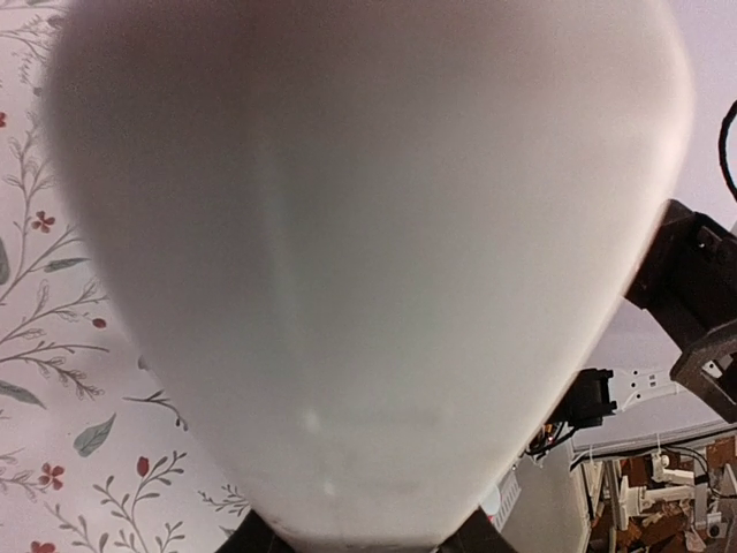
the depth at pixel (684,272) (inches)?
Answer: roughly 6.9 inches
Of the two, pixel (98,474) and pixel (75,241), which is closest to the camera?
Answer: pixel (98,474)
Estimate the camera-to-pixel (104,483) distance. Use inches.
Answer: roughly 6.2 inches
